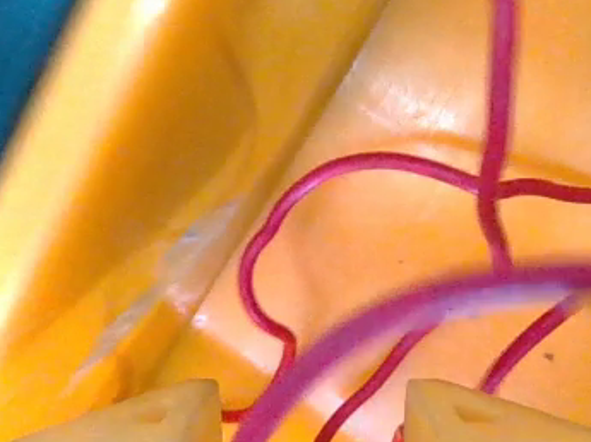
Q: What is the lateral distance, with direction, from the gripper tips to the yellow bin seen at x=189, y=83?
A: Left by 0.6in.
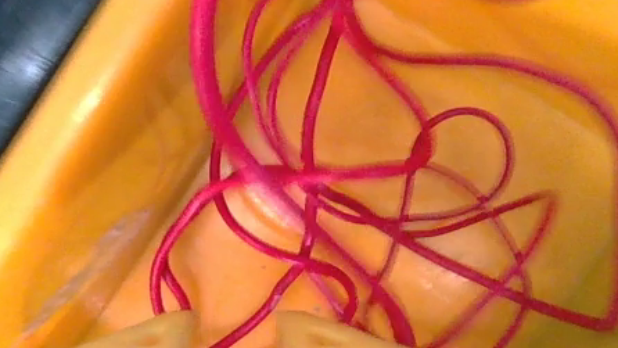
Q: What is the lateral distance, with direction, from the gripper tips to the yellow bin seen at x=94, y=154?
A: Left by 0.9in.
